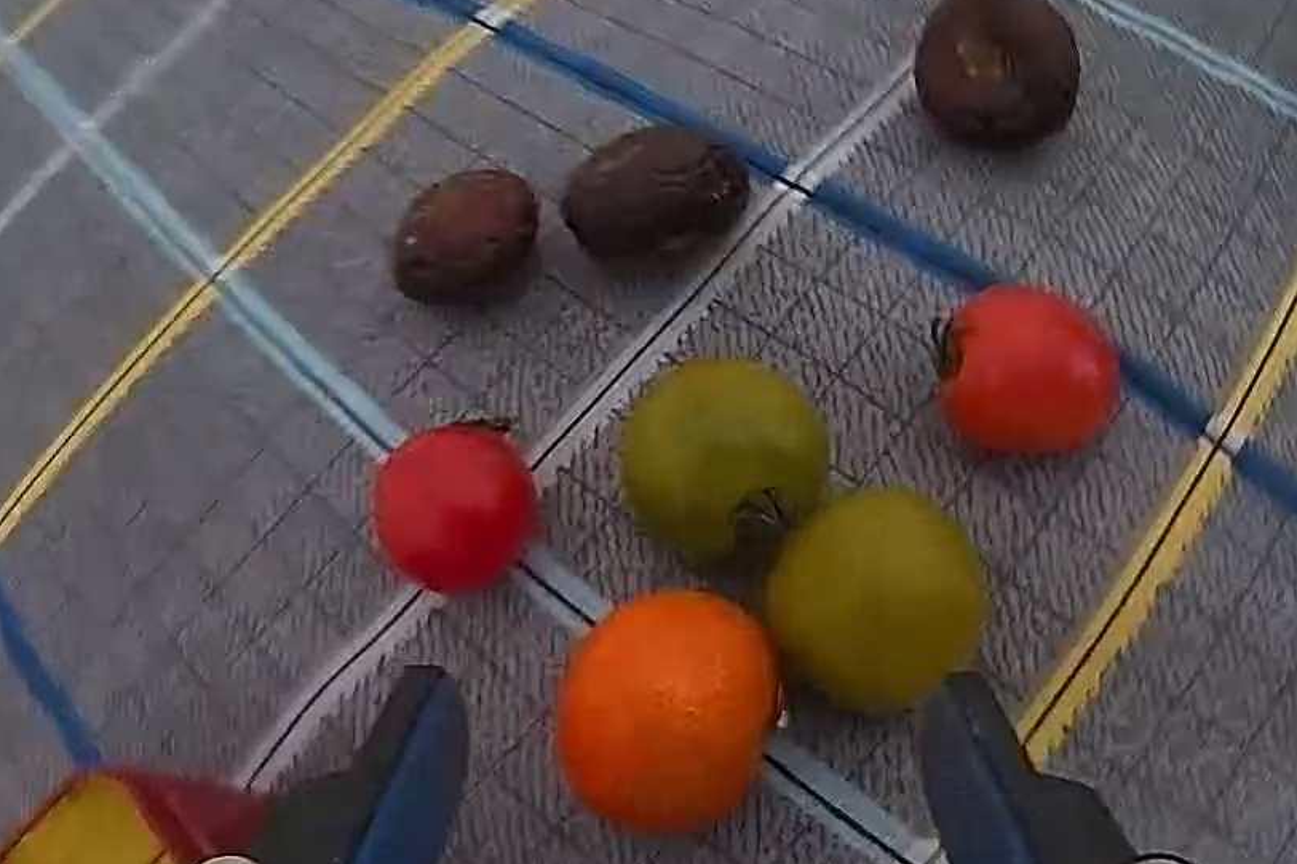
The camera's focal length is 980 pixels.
Operator: Which edge of the photo, left or right, is the red tin seen at column 174, row 818 farther from?
Robot: Right
Operator: If the camera pans right, does the red tin seen at column 174, row 818 leave the frame later or earlier than whatever is at the centre right now?
Robot: Earlier
